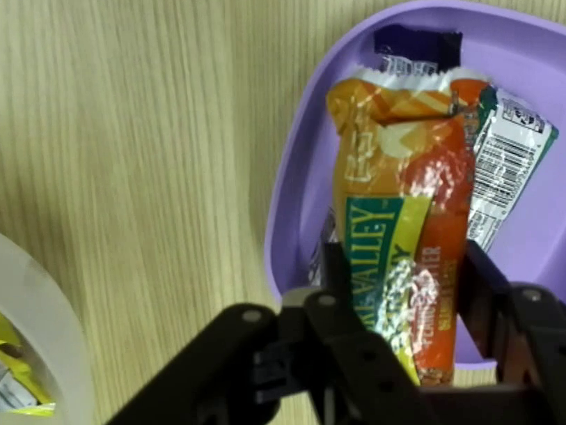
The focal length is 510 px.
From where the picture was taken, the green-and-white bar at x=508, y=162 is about 9.4 in away.
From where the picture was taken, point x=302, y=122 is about 9.1 in away.
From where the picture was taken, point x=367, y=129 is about 5.5 in away.
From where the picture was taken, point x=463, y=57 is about 9.8 in away.
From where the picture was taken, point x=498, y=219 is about 9.8 in away.
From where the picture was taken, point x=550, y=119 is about 10.3 in away.
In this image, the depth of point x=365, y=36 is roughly 9.0 in.
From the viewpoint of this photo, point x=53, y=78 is 9.8 in away.
